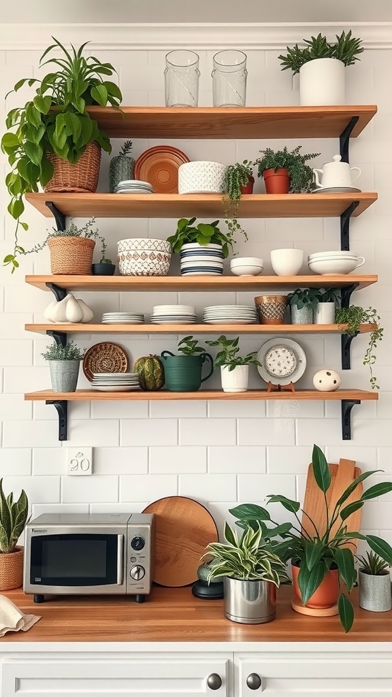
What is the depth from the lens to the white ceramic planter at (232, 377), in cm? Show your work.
Edges: (220, 378), (248, 378)
Real size parallel to the image plane ≈ 9.2 cm
Size in pixels = 248 − 220 = 28 px
Focal length ≈ 610 px
Depth = focal length × real size ÷ size in pixels = 610 × 9.2 ÷ 28 = 200.4 cm
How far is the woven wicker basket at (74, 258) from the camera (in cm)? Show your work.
Edges: (47, 244), (95, 244)
Real size parallel to the image plane ≈ 16.0 cm
Size in pixels = 95 − 47 = 48 px
Depth = focal length × real size ÷ size in pixels = 610 × 16.0 ÷ 48 = 203.3 cm
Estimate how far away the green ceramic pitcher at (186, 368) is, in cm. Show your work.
Edges: (163, 370), (213, 370)
Real size parallel to the image plane ≈ 16.7 cm
Size in pixels = 213 − 163 = 50 px
Depth = focal length × real size ÷ size in pixels = 610 × 16.7 ÷ 50 = 203.7 cm
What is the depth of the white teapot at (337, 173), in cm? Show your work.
Edges: (312, 171), (361, 171)
Real size parallel to the image plane ≈ 16.4 cm
Size in pixels = 361 − 312 = 49 px
Depth = focal length × real size ÷ size in pixels = 610 × 16.4 ÷ 49 = 204.2 cm
